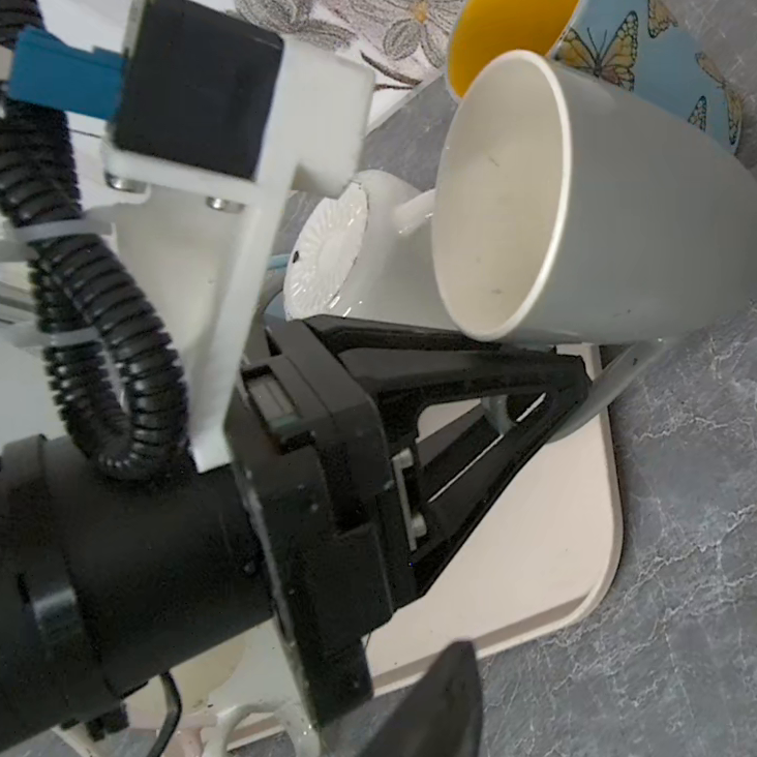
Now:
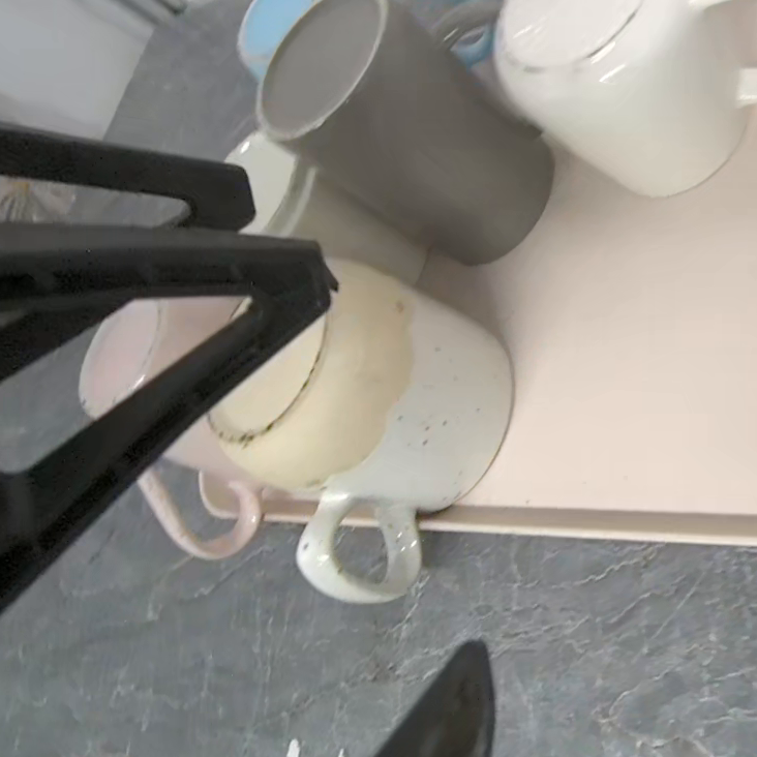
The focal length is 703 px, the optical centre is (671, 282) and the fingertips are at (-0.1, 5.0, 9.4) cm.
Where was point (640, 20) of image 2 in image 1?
[361, 261]
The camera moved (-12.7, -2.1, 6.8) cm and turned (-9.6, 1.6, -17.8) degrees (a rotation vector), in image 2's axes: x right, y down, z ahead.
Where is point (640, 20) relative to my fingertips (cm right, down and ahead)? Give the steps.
Same point in image 1: (361, 261)
Lens distortion: small
Without the rotation = (361, 261) rotated by (9.6, -1.6, 17.8) degrees = (368, 40)
Disparity in x = 368 - 640 = -272 px
Pixels from centre = 368 - 671 = -303 px
Depth = (focal length * move right - pixels from centre * move ahead) / disparity = (703 * (-12.7) - (-303) * 6.8) / (-272) = (-8928.1 - (-2060.4)) / (-272) = -6867.7 / (-272) = 25.2 cm
Right of the camera: about -1.1 cm
Down from the camera: about -8.8 cm
Offset = (right, down, depth) - fingertips = (-1.1, -8.8, 25.2) - (-0.1, 5.0, 9.4) = (-1.0, -13.8, 15.8) cm
Is that point where the fingertips would close? no
